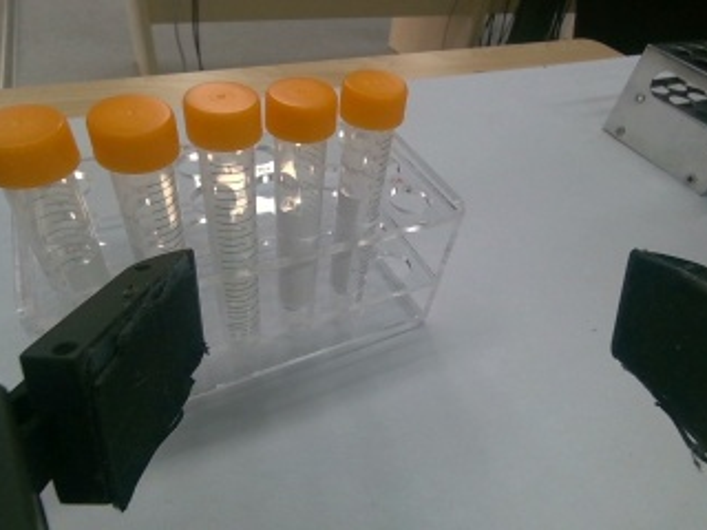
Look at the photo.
(1) closest to cam between the point at <553, 312> and the point at <553, 467>? Use a full sentence.
Solution: Measured from the camera, the closer of the point at <553, 312> and the point at <553, 467> is the point at <553, 467>.
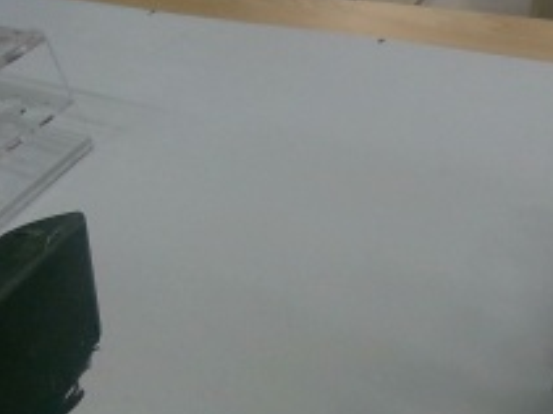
(2) closest to cam between the point at <365, 347> and the point at <383, 93>? Use a full sentence.
Solution: Measured from the camera, the closer of the point at <365, 347> and the point at <383, 93> is the point at <365, 347>.
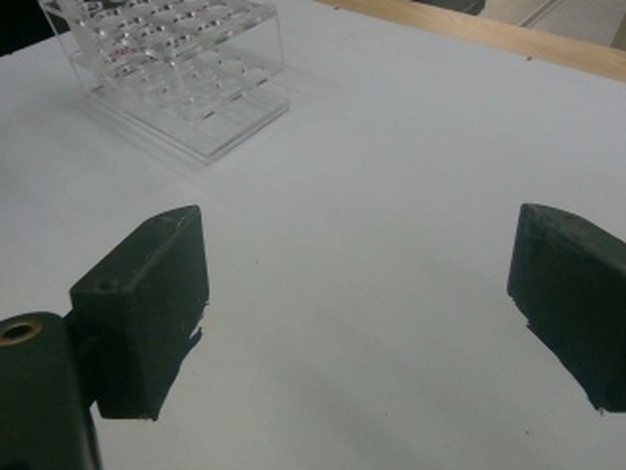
(3) closest to cam between the point at <274, 363> and the point at <188, 128>? Use a full sentence.
Solution: Measured from the camera, the closer of the point at <274, 363> and the point at <188, 128> is the point at <274, 363>.
